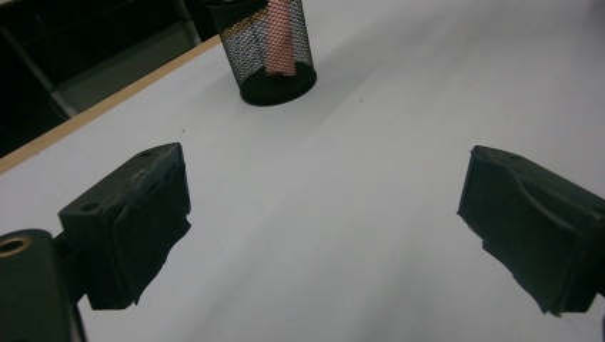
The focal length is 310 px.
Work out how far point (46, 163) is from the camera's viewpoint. 316 mm
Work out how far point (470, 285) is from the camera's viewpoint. 144 mm
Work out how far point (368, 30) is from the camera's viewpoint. 395 mm
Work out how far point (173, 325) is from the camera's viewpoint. 160 mm
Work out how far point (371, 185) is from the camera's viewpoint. 203 mm
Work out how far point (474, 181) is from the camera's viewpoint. 86 mm
